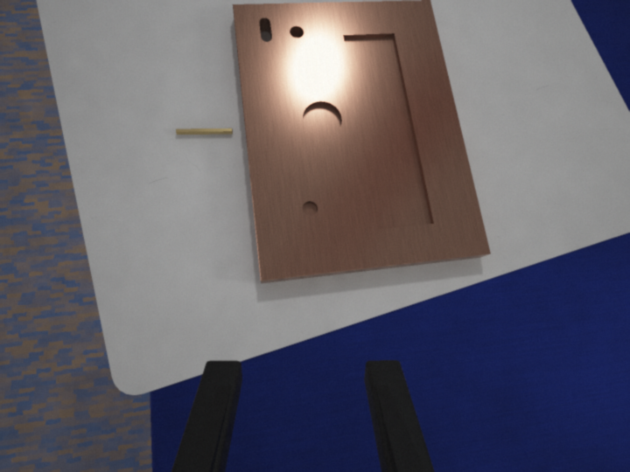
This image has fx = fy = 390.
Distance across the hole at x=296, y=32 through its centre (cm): 1
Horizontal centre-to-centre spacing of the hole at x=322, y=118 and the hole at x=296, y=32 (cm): 7
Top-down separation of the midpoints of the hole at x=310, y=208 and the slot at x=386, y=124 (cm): 8
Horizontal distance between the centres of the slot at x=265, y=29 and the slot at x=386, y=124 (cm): 11
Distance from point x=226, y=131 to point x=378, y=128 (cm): 11
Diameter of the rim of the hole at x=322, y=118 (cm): 3
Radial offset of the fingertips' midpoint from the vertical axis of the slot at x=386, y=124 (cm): 17
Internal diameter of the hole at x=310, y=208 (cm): 1
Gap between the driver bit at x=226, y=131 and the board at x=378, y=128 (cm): 1
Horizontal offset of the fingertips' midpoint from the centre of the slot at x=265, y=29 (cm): 23
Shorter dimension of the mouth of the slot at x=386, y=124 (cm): 4
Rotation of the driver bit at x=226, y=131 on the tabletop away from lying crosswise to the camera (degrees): 4
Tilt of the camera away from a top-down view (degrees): 15
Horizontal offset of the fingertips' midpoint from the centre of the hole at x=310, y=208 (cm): 9
